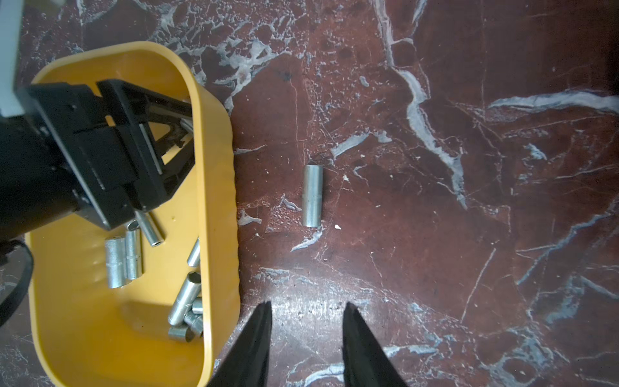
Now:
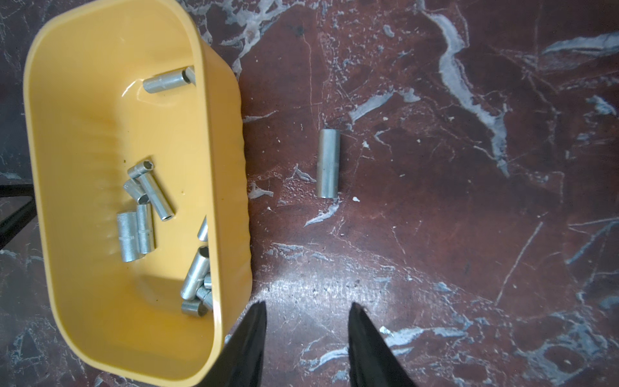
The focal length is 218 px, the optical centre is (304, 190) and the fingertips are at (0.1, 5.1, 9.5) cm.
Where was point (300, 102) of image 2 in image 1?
[287, 138]
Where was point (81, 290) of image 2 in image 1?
[64, 320]
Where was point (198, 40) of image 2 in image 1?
[195, 87]
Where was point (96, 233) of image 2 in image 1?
[82, 260]
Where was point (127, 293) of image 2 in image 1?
[111, 320]
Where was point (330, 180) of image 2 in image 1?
[314, 210]
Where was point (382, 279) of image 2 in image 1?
[362, 301]
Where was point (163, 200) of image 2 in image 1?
[153, 226]
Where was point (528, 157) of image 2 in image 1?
[481, 193]
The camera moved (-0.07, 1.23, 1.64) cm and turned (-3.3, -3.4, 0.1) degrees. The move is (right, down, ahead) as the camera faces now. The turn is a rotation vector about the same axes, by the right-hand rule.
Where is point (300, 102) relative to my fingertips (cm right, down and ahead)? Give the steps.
Same point in image 1: (287, 138)
Lens distortion: small, but non-square pixels can throw off triangulation
Depth by eye ≈ 17.9 cm
Right of the camera ≈ -0.3 cm
Down from the camera ≈ -6.7 cm
From the fingertips = (right, down, depth) - fingertips = (-0.3, -6.7, 17.9) - (0.1, 5.1, 9.5) = (-0.4, -11.8, 8.4) cm
Between the fingers? no
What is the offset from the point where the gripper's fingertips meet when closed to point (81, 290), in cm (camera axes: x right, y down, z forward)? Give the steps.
Same point in image 1: (64, 320)
Lens distortion: small
Corrected for the turn = (64, 320) rotated by (3.3, 3.4, -0.1) degrees = (98, 297)
Parallax in x = 98 - 81 = 17 px
Pixels from centre = 98 - 304 = -206 px
Depth = (focal length * move right - pixels from centre * move ahead) / parallax = (218 * (-0.07) - (-206) * 1.64) / 17 = (-15.26 - (-337.84)) / 17 = 322.58 / 17 = 19.0 cm
Right of the camera ≈ -19.6 cm
Down from the camera ≈ 8.2 cm
From the fingertips = (right, down, depth) - fingertips = (-19.6, 8.2, 19.0) - (0.1, 5.1, 9.5) = (-19.7, 3.1, 9.5) cm
Between the fingers? no
